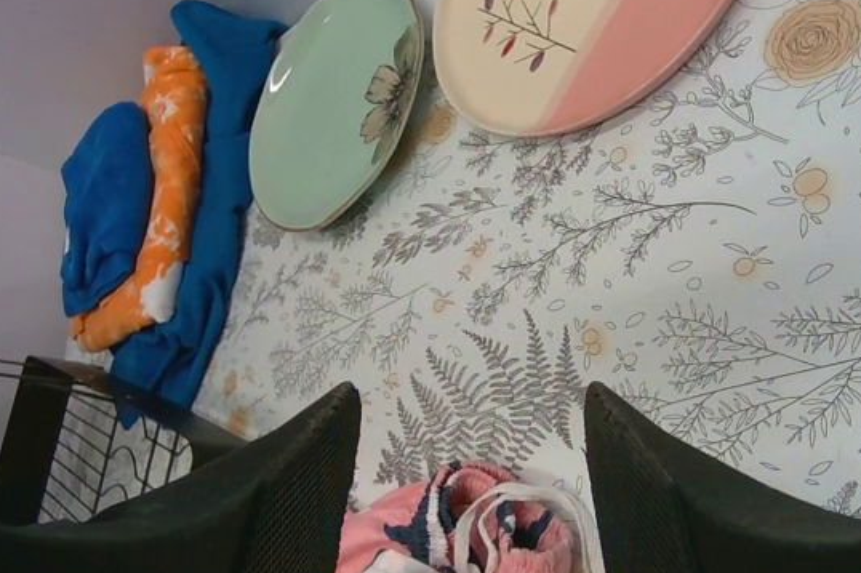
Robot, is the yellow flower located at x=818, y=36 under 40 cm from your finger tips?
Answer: Yes.
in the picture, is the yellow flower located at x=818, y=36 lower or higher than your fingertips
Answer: Higher.
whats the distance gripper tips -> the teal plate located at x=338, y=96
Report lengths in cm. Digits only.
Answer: 39.1
